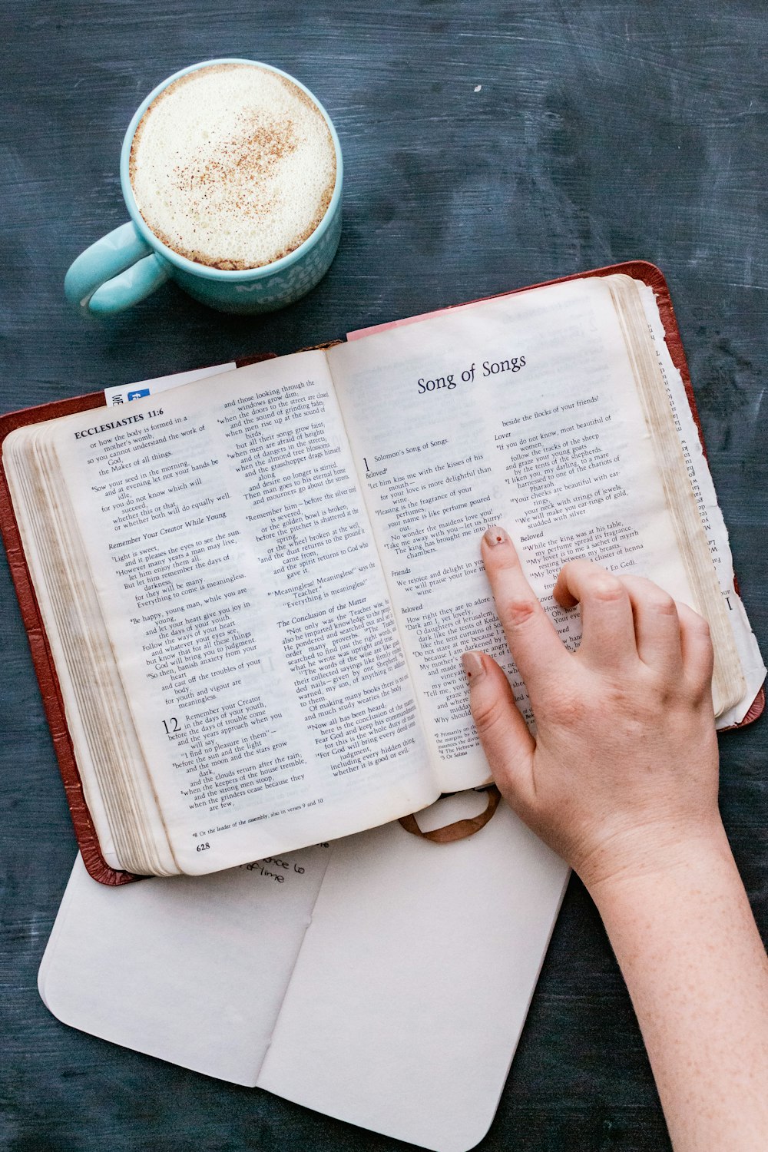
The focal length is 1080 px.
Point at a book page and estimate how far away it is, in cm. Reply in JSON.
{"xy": [246, 610], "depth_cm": 49.6}
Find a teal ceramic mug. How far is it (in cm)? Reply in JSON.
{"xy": [212, 286], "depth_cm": 44.4}
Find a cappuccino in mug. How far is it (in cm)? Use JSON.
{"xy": [233, 166], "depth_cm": 42.7}
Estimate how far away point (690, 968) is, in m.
0.441
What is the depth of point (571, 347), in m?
0.497
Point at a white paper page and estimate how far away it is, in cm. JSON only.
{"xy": [183, 960], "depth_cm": 51.7}
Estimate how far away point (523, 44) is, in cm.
51.4
